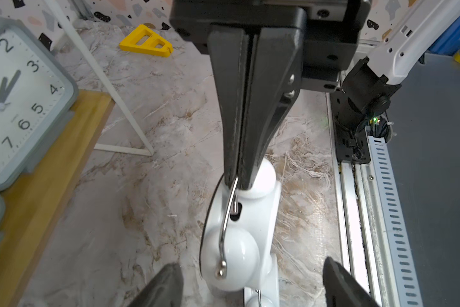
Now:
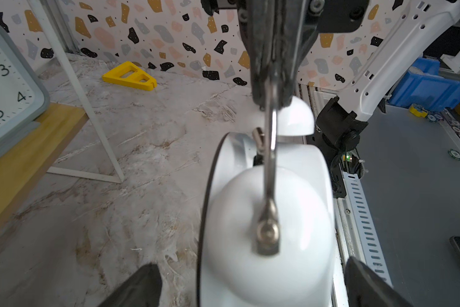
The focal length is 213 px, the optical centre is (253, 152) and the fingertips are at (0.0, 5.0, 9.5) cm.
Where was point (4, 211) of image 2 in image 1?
[63, 197]
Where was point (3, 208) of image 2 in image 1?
[61, 195]
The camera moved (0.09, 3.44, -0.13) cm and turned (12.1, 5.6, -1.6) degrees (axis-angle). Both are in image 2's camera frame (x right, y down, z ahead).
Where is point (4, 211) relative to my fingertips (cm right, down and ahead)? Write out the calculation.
Same point in image 1: (63, 197)
Lens distortion: small
Corrected for the turn = (63, 197) rotated by (-12.1, -5.6, 1.6) degrees = (3, 248)
Parallax in y = 248 - 211 = 37 px
Pixels from centre = 248 - 152 = 96 px
Depth = (focal length * move down - pixels from centre * move ahead) / parallax = (213 * 3.44 - 96 * (-0.13)) / 37 = (732.72 - (-12.48)) / 37 = 745.2 / 37 = 20.1 cm
Right of the camera ≈ -23.6 cm
Down from the camera ≈ 5.2 cm
From the fingertips = (right, down, depth) - fingertips = (-23.6, 5.2, 20.1) - (0.0, 5.0, 9.5) = (-23.6, 0.2, 10.6) cm
Between the fingers? no
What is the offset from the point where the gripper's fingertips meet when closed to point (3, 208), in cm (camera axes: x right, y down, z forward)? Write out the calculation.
Same point in image 1: (61, 195)
Lens distortion: small
Corrected for the turn = (61, 195) rotated by (-12.1, -5.6, 1.6) degrees = (1, 245)
Parallax in y = 245 - 208 = 37 px
Pixels from centre = 245 - 152 = 93 px
Depth = (focal length * move down - pixels from centre * move ahead) / parallax = (213 * 3.44 - 93 * (-0.13)) / 37 = (732.72 - (-12.09)) / 37 = 744.81 / 37 = 20.1 cm
Right of the camera ≈ -23.7 cm
Down from the camera ≈ 5.0 cm
From the fingertips = (right, down, depth) - fingertips = (-23.7, 5.0, 20.1) - (0.0, 5.0, 9.5) = (-23.7, 0.0, 10.6) cm
Between the fingers? no
